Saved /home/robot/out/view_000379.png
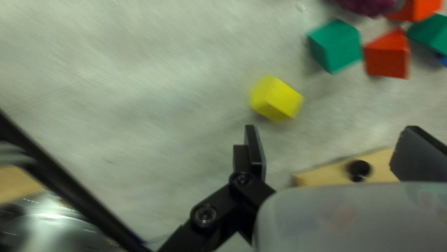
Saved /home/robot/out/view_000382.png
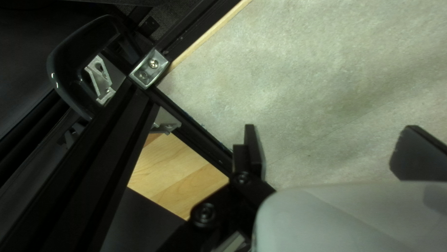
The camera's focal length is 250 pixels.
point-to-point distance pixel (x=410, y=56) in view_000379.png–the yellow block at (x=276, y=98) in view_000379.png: 17.7 centimeters
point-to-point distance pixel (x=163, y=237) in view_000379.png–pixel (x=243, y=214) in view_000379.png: 38.5 centimeters
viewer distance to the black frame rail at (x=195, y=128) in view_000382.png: 26.7 centimeters
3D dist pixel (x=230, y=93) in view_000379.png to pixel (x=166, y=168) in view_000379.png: 13.9 centimeters
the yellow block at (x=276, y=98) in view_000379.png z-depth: 25.0 centimeters
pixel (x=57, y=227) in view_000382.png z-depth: 12.1 centimeters
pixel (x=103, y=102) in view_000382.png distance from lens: 20.5 centimeters
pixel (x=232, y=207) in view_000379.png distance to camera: 10.0 centimeters
